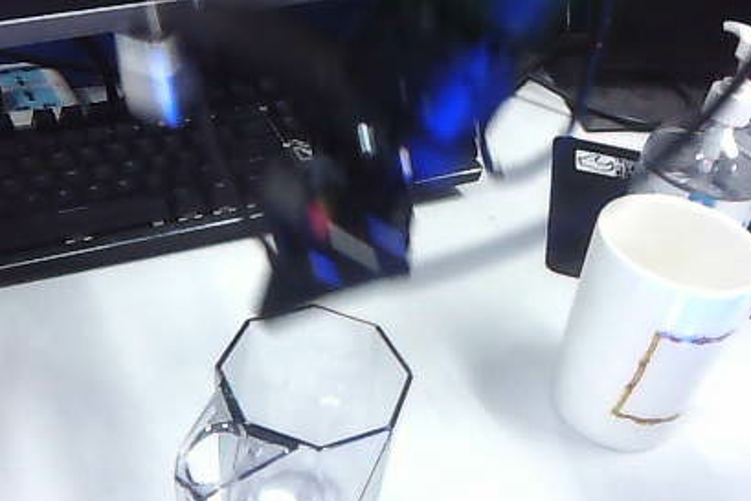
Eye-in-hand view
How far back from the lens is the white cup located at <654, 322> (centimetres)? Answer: 40.1 centimetres.
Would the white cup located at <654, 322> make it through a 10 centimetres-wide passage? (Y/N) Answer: Y.
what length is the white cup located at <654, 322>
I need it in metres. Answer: 0.140 metres.
